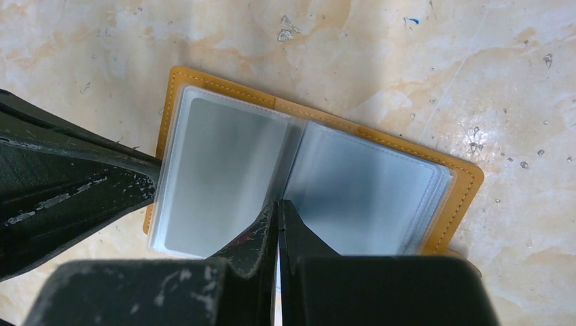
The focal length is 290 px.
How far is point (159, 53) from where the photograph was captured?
16.9 cm

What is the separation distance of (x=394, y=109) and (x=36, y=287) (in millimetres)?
326

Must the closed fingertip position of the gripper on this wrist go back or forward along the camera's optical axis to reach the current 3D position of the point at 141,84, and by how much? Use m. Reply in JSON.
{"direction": "forward", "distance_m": 0.028}

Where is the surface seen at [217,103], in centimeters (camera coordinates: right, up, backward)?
(-3.4, 2.9, -14.1)

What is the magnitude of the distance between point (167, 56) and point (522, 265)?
0.210 m

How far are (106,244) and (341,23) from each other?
219 millimetres

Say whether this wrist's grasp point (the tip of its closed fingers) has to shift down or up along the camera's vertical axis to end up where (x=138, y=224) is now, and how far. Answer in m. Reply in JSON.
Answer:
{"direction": "down", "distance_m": 0.021}

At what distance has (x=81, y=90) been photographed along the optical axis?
0.634 feet

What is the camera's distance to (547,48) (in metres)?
0.114

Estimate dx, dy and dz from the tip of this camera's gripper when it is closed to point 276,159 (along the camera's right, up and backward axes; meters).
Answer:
(-0.002, 0.023, 0.003)

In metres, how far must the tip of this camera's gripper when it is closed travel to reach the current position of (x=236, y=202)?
0.023

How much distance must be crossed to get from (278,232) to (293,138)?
0.189 ft

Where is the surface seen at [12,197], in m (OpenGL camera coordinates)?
(-0.107, -0.013, -0.112)

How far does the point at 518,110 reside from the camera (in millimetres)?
121

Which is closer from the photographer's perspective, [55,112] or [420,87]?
[420,87]

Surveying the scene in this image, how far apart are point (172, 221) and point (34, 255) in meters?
0.057

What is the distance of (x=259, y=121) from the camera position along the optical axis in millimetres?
143

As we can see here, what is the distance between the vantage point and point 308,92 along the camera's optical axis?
0.482 ft

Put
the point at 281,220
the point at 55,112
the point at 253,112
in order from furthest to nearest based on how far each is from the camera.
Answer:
the point at 55,112, the point at 253,112, the point at 281,220

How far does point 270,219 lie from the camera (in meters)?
0.111

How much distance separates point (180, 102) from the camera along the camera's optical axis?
144 millimetres

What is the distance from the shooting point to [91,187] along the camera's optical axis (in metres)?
0.129

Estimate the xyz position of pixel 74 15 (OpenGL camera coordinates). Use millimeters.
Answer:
(-135, 94, -182)

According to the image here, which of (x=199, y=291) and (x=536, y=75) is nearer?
(x=199, y=291)

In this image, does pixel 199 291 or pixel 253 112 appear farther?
pixel 253 112

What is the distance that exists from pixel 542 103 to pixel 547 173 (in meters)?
0.030

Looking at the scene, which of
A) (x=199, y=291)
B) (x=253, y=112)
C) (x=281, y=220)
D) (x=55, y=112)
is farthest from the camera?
(x=55, y=112)
